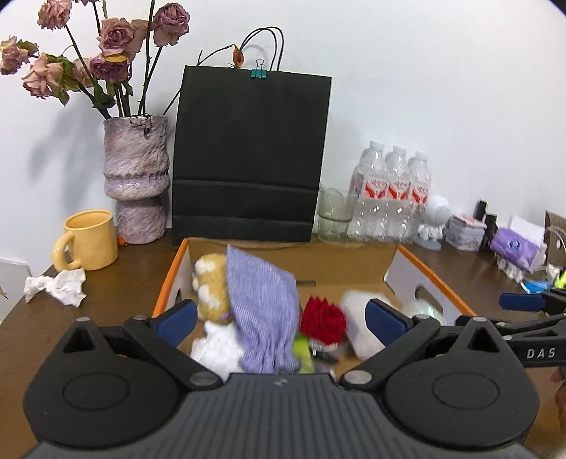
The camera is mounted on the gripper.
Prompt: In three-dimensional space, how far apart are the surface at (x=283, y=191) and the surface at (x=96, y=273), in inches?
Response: roughly 13.8in

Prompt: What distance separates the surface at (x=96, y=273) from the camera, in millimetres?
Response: roughly 352mm

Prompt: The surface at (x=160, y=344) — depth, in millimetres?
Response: roughly 74mm

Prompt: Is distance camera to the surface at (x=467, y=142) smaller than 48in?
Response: yes

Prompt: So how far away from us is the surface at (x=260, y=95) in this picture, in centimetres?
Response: roughly 39.1cm

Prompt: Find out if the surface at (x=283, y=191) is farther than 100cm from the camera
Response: no

